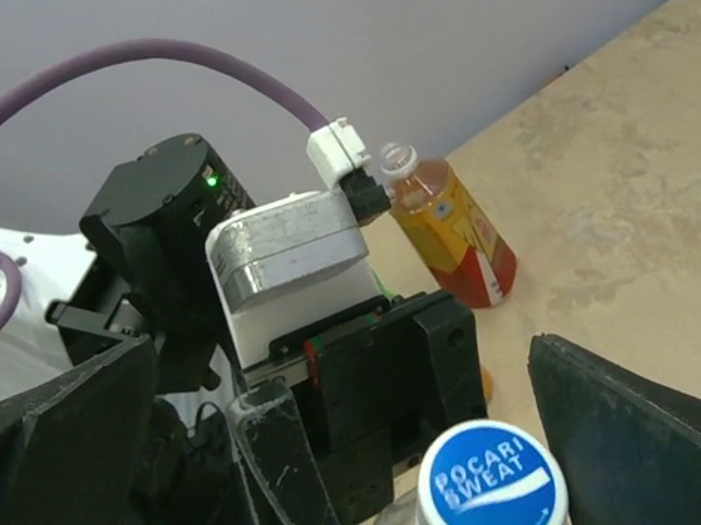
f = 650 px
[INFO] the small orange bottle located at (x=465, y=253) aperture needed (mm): 63
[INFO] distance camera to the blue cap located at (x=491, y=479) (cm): 12.7
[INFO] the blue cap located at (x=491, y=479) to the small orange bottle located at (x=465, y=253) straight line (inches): 17.0
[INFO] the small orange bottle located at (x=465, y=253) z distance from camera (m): 0.553
